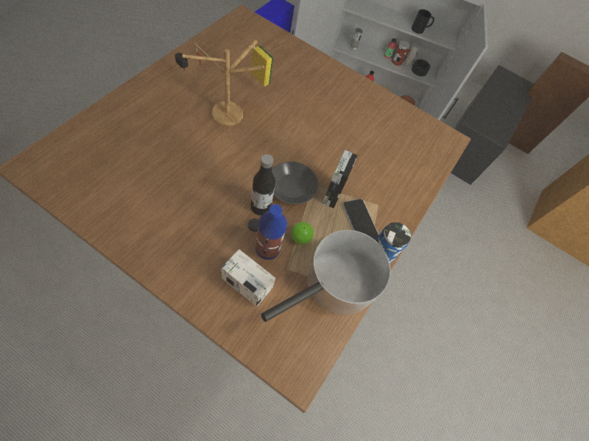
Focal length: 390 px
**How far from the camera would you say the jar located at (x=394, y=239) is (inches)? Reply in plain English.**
Close to 39.3 in.

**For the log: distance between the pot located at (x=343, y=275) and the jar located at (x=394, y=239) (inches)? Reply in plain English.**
7.1 in or so.

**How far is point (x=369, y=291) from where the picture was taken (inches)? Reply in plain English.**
I'd estimate 42.3 in.

